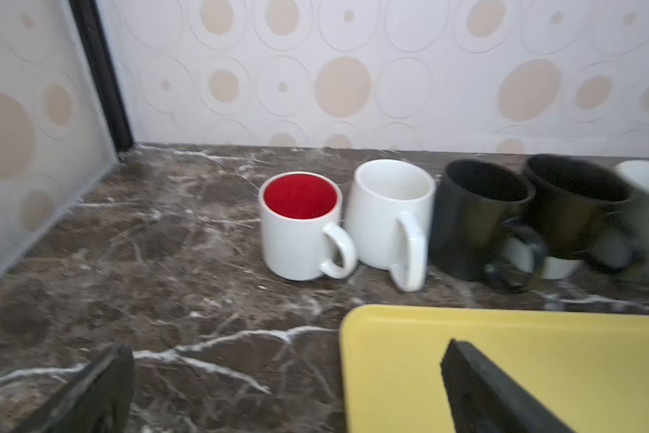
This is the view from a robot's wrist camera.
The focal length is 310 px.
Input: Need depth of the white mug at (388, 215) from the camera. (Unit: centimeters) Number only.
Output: 31.4
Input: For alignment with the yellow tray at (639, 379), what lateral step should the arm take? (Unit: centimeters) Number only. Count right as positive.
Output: 29.7
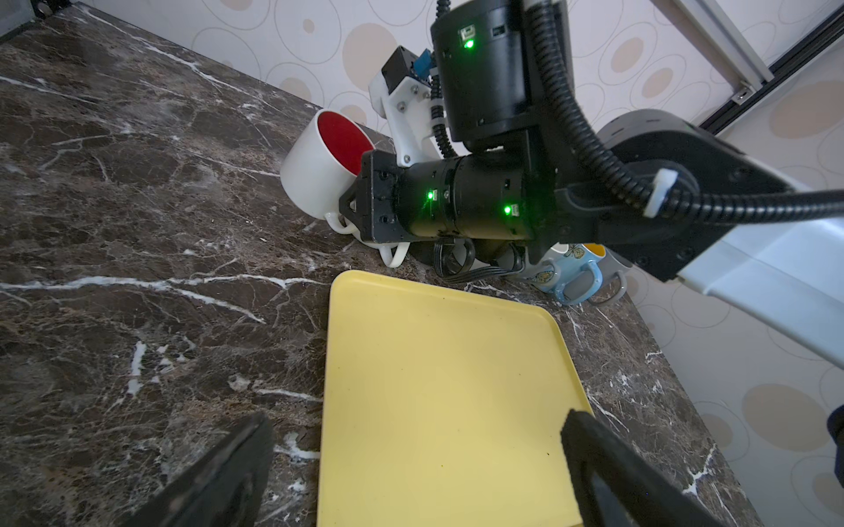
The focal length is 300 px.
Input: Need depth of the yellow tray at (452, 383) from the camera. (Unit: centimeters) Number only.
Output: 35.3
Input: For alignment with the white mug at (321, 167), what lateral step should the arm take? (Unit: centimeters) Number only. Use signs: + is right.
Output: -9.1
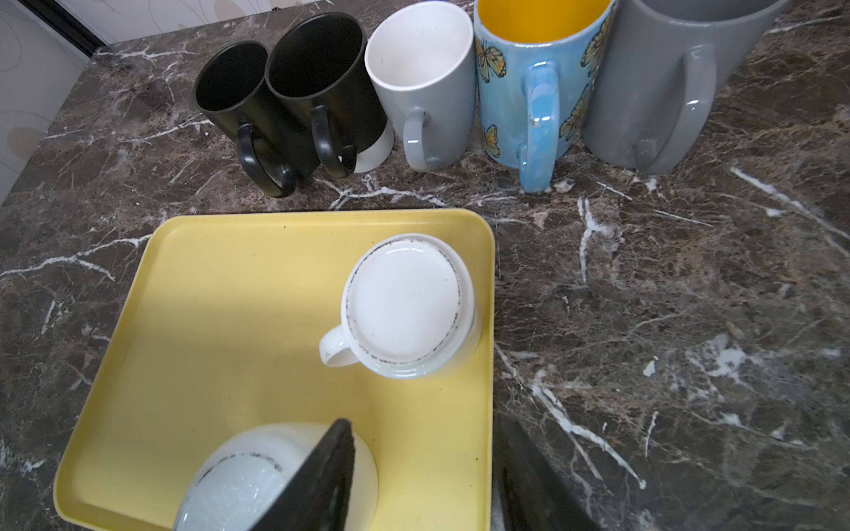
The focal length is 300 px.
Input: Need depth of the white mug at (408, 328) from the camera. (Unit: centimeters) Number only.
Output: 16.6
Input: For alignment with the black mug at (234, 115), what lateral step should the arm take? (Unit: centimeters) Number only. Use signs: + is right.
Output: -15.7
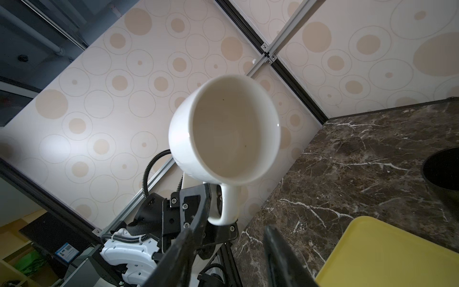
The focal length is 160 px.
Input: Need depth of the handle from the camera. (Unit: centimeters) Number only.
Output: 13.1
